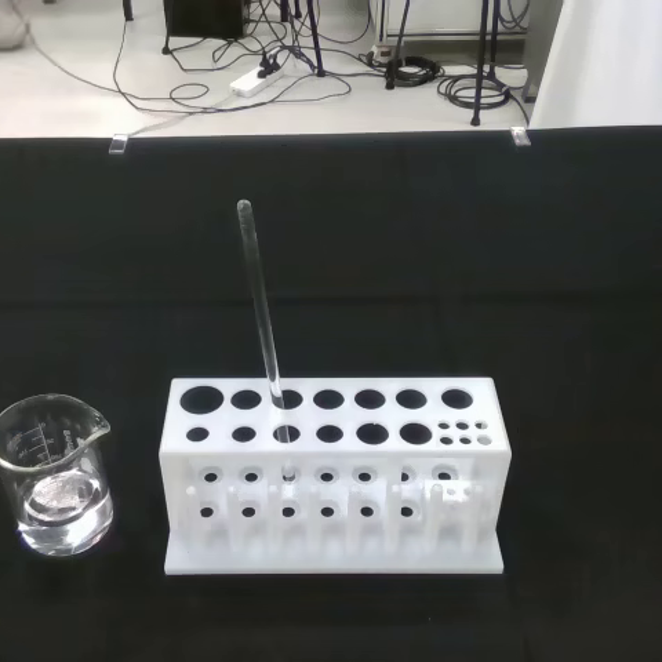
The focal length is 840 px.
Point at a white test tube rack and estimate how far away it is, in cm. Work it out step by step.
Location: (333, 484)
Edge pixels: (163, 475), (505, 475)
Span in the image = 505 - 163 = 342 px
Real span: about 22.4 cm
Depth = focal length * real span / span in the image = 840 * 22.4 / 342 = 55.0 cm
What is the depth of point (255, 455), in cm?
54.4
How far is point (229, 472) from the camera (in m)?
0.55
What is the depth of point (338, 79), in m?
2.86
